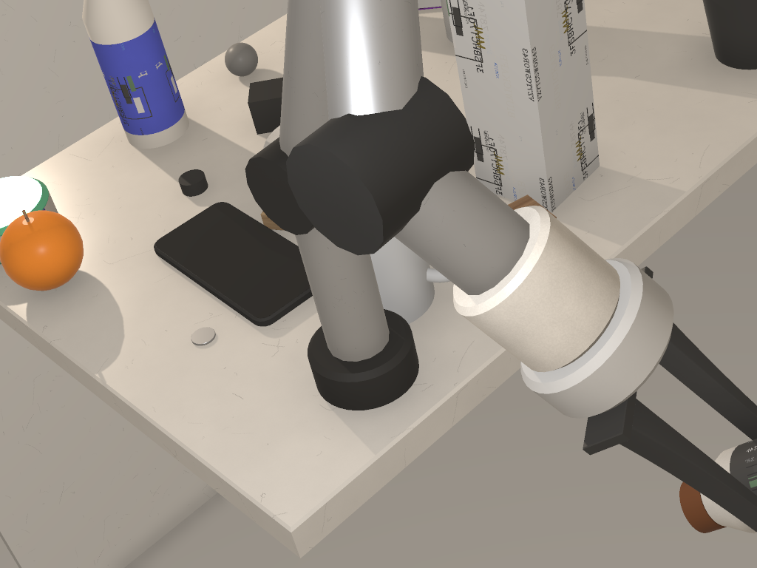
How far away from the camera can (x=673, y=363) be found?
2.079 feet

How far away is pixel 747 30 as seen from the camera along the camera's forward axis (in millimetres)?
1050

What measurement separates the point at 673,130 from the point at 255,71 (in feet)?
1.37

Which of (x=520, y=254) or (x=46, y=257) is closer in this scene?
(x=520, y=254)

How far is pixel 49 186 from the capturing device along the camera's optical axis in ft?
3.77

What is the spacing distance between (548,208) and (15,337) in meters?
0.92

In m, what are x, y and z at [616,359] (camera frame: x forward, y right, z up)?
(0.561, 0.105, -0.033)

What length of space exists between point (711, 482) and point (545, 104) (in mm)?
392

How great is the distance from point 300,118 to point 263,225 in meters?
0.33

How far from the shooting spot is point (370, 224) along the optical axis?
0.52 meters

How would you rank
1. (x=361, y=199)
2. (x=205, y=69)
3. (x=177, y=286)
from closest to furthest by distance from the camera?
(x=361, y=199), (x=177, y=286), (x=205, y=69)

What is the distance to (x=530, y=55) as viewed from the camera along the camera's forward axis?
0.89m

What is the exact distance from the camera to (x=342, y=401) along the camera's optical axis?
85.3 cm

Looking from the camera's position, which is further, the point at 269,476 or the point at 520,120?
the point at 520,120

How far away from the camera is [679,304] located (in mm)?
2171

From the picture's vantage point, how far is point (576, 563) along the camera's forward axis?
181.1 cm

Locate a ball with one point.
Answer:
[241,59]

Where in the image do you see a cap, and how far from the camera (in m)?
[193, 183], 1.086 m

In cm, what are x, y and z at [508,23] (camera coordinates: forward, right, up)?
(88.9, 9.0, 18.1)
